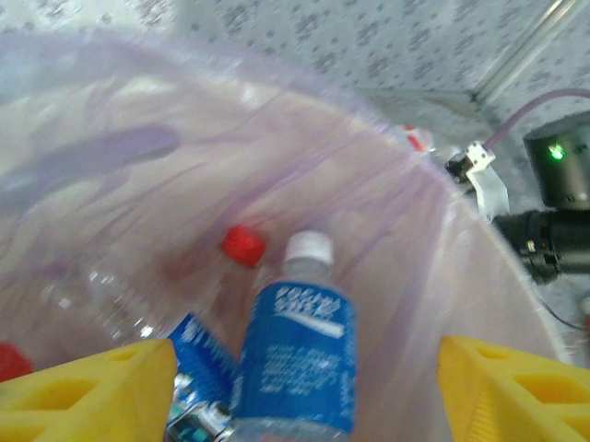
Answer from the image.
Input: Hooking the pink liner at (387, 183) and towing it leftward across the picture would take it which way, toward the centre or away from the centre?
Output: toward the centre
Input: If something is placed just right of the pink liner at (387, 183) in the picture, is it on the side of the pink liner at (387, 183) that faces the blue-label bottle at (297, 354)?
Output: no
